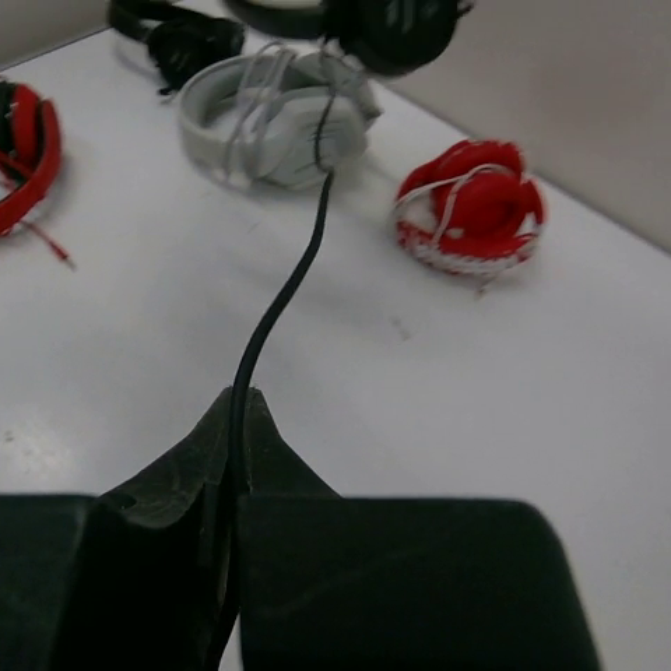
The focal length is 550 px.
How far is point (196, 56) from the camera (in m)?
0.626
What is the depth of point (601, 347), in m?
0.516
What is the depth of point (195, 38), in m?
0.619
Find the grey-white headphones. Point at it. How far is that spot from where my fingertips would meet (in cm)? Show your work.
Where the fingertips would meet: at (240, 402), depth ≈ 14.9 cm
Grey-white headphones: at (280, 154), depth ≈ 52.9 cm
Ahead = object depth - fingertip depth = 52.9 - 14.9 = 38.0 cm
Right of the fingertips ≈ 2.3 cm
Down from the fingertips ≈ -19.0 cm
Distance = √(ahead² + right² + down²) = √(38.0² + 2.3² + (-19.0)²) = 42.5 cm
